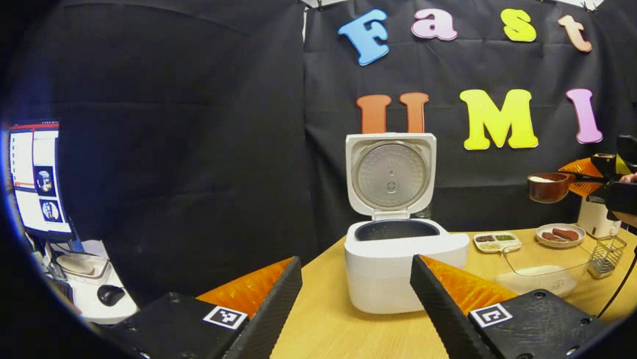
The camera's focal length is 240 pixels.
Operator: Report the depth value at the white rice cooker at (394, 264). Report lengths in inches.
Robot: Roughly 13.1 inches
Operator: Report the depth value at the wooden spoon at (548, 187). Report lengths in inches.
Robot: Roughly 8.5 inches
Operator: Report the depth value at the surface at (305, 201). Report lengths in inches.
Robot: Roughly 44.8 inches
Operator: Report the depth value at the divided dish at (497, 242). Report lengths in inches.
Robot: Roughly 23.2 inches
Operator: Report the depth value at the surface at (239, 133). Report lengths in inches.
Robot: Roughly 34.5 inches
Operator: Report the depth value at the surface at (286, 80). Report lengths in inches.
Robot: Roughly 40.0 inches
